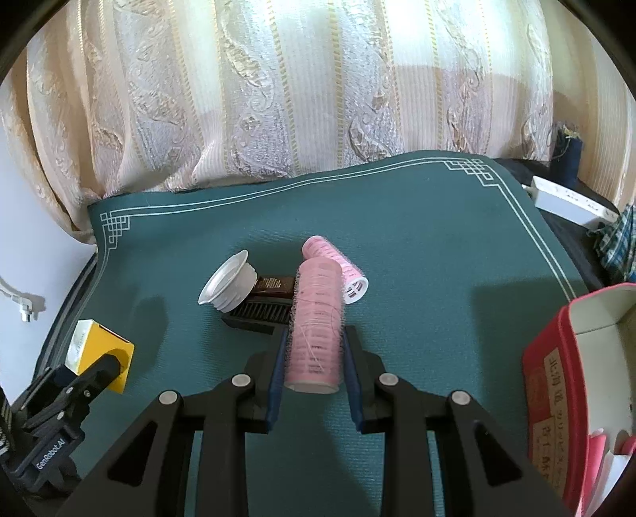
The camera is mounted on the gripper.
Could you check which is nearer to the camera, the spot at pixel (363, 152) or the spot at pixel (264, 256)?
=> the spot at pixel (264, 256)
does the spot at pixel (234, 88) sit closer to the lens than the spot at pixel (221, 370) does
Yes or no?
=> no
Camera distance of the spot at pixel (311, 193)? [cm] A rough figure will do.
=> 33 cm
Estimate depth: the spot at pixel (193, 406). [cm] A rough figure will do.
=> 6 cm
